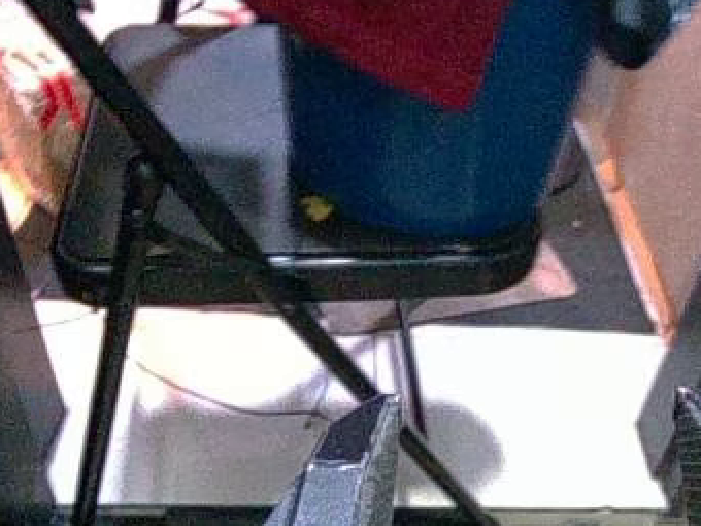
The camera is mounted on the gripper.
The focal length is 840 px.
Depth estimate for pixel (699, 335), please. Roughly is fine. 83 cm.
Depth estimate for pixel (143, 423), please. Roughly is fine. 97 cm.
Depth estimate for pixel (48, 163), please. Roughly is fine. 108 cm.
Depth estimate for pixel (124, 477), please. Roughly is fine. 92 cm.
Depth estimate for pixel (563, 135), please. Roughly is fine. 59 cm.
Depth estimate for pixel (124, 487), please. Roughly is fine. 91 cm.
